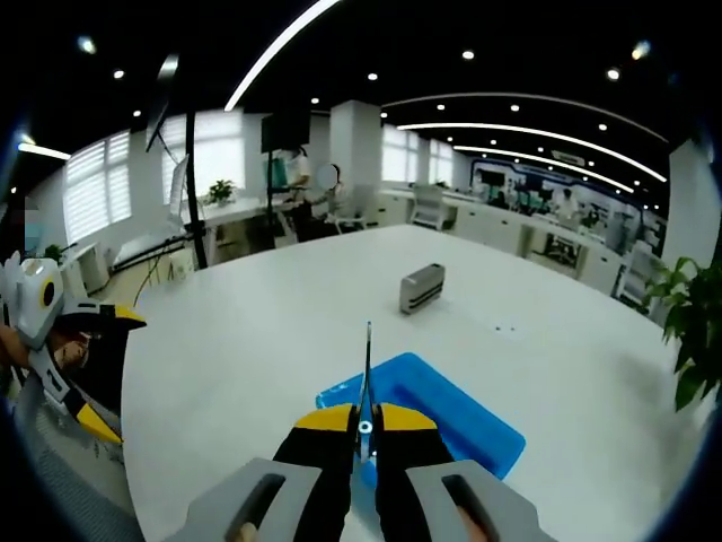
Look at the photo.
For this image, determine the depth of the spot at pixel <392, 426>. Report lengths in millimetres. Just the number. 81
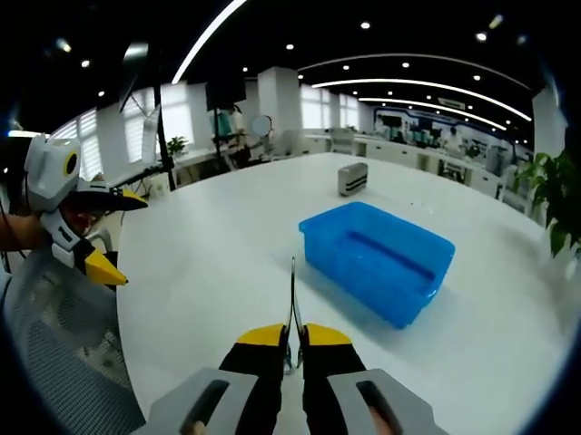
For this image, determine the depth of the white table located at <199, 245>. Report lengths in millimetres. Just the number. 296
